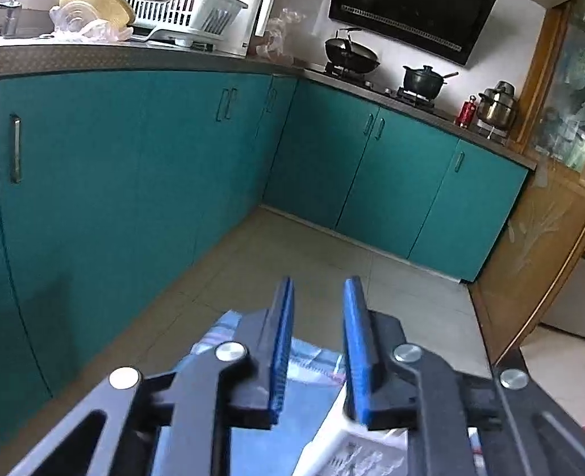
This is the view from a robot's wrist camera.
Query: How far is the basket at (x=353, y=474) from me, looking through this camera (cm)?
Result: around 25.1cm
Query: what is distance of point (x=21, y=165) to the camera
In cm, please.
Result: around 40.1cm
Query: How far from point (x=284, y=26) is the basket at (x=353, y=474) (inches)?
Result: around 65.1in
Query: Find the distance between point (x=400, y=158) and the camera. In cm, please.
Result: around 164.8cm
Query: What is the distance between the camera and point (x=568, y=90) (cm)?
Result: around 123.5cm
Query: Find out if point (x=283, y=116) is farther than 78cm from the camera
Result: yes
